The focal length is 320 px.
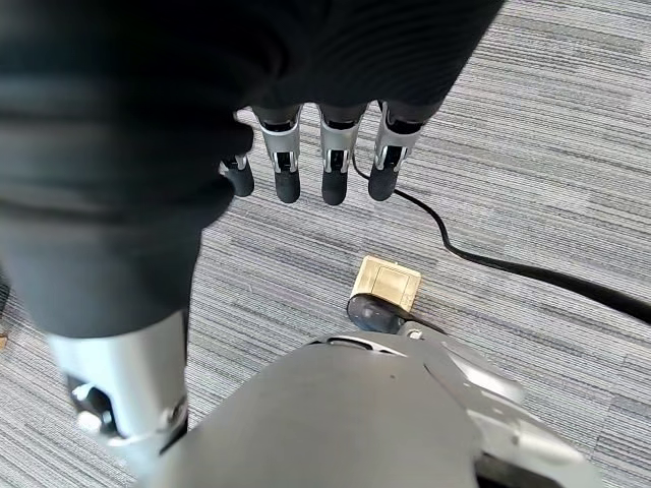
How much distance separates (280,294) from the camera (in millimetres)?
613

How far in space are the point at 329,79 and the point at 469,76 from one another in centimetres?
65.2

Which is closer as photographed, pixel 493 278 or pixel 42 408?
pixel 493 278

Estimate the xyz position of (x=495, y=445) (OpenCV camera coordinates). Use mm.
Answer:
(51, 51, 88)

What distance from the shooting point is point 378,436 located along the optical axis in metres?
0.080

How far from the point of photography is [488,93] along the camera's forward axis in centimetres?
57.9

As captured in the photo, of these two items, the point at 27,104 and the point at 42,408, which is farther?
the point at 42,408

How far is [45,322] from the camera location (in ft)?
0.195

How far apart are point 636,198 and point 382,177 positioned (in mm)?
605

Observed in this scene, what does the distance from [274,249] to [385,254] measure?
0.210 m

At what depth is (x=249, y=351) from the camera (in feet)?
2.021

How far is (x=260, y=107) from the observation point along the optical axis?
10.4 centimetres

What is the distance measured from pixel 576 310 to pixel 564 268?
0.228 ft

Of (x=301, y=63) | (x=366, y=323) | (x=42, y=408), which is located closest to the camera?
(x=301, y=63)

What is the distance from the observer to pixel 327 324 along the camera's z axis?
595mm

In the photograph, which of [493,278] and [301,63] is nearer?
[301,63]

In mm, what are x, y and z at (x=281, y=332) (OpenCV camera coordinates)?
(-54, 140, 607)

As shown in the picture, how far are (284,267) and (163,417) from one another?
1.768 ft

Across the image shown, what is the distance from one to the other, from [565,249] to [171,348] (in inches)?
25.67

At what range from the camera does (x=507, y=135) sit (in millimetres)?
567

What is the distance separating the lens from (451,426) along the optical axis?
9.3 centimetres

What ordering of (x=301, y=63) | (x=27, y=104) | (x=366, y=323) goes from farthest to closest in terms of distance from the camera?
1. (x=366, y=323)
2. (x=301, y=63)
3. (x=27, y=104)

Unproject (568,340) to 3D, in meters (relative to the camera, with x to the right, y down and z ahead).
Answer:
(0.421, 0.132, 0.523)
